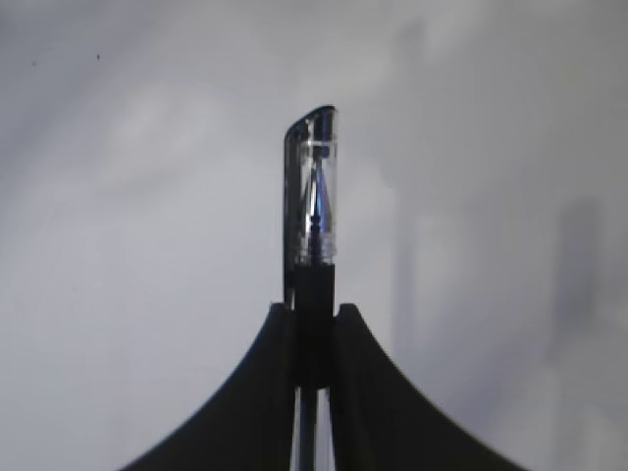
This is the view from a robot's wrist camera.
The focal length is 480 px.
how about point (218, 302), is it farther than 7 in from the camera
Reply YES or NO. YES.
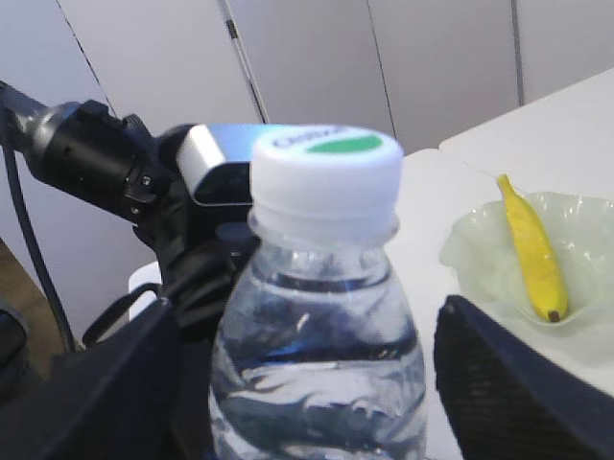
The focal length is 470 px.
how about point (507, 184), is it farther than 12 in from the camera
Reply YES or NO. YES.
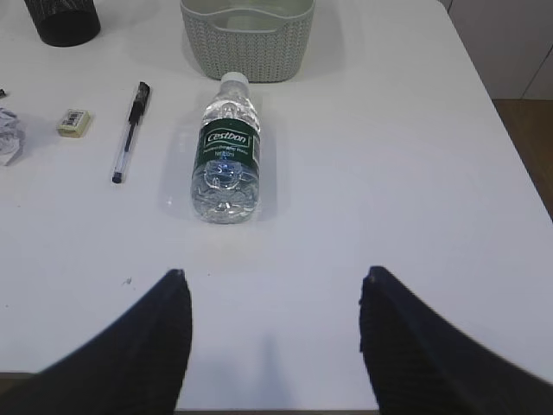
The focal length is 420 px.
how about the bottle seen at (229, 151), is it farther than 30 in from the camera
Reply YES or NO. NO.
